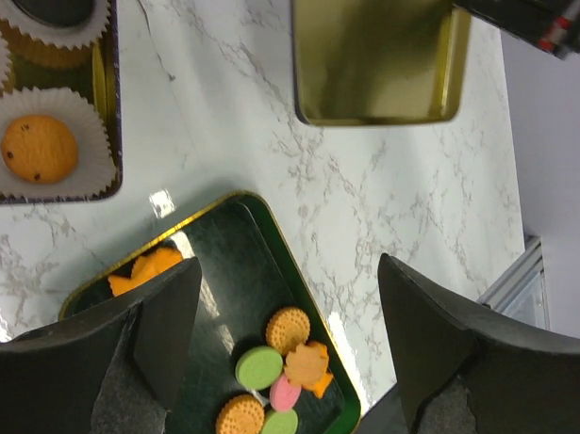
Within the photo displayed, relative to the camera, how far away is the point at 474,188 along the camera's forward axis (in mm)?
552

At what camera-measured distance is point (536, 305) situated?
2.342 ft

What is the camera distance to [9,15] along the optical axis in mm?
208

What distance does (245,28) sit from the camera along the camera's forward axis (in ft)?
1.052

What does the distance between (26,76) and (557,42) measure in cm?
34.6

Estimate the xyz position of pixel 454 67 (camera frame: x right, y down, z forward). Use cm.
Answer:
(14.2, -13.0, 31.8)

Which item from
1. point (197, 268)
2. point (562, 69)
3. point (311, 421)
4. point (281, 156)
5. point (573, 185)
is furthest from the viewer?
point (573, 185)

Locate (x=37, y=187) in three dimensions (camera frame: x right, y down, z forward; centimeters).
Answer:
(-16.3, -1.9, 23.7)

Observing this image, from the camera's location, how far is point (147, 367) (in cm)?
9.5

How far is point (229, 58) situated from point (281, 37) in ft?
0.196

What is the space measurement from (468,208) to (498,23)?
0.313 metres

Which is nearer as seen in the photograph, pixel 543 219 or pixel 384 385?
pixel 384 385

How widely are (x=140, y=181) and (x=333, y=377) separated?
0.981ft

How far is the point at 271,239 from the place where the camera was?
1.125 ft

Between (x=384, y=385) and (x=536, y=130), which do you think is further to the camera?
(x=536, y=130)

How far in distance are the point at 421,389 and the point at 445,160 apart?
45.7 cm

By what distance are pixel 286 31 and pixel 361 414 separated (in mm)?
416

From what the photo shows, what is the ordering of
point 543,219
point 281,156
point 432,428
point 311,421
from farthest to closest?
point 543,219, point 311,421, point 281,156, point 432,428

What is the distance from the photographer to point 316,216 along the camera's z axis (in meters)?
0.385

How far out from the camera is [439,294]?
0.102 m

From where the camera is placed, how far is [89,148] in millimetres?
247

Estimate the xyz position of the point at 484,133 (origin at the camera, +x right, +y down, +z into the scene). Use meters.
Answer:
(0.293, -0.127, 0.553)

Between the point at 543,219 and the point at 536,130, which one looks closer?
the point at 536,130
